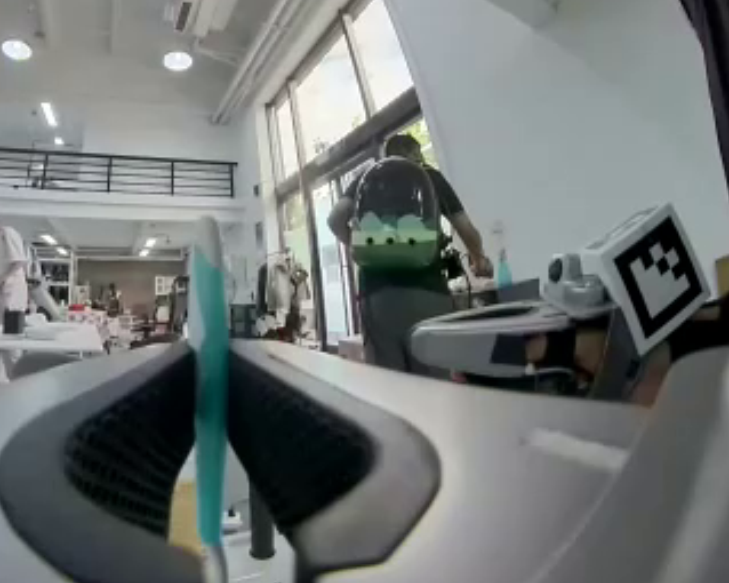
the spot at 433,21 camera distance: 2.69 metres.
viewer distance to the spot at 101,35: 3.90 metres.
the spot at 327,163 range from camera: 4.68 metres.
the spot at 462,37 range from camera: 2.56 metres.
distance from camera to the spot at 353,316: 4.76 metres.
camera depth of the spot at 37,92: 3.63 metres.
the spot at 327,163 ↔ the spot at 37,92 distance: 5.83 metres.
the spot at 391,97 depth (from camera): 3.68 metres.
